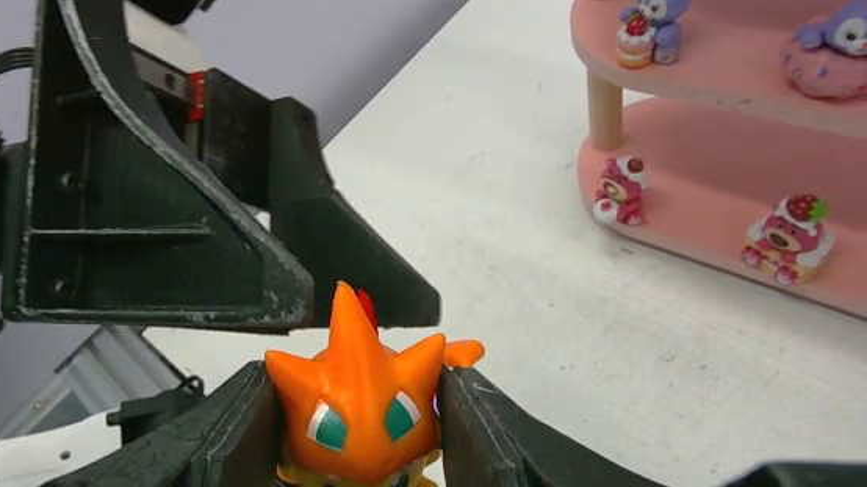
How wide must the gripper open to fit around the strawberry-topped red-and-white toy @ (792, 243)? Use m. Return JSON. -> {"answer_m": 0.065}
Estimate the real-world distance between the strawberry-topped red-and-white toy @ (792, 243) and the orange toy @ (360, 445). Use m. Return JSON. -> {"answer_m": 0.451}
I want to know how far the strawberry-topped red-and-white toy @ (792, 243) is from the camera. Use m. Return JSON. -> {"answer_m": 0.443}
